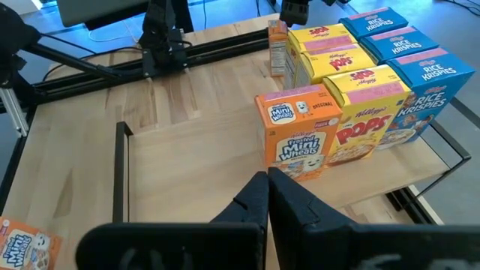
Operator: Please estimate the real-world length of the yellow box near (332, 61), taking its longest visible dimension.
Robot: 76 millimeters.
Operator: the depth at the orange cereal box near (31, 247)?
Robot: 363 millimeters.
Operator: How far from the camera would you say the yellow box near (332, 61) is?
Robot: 259 millimeters.
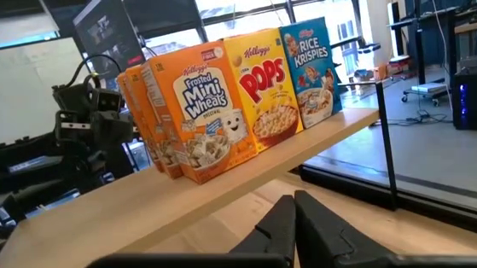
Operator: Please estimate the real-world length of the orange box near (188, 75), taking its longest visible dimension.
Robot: 120 millimeters.
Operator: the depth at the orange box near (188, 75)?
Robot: 252 millimeters.
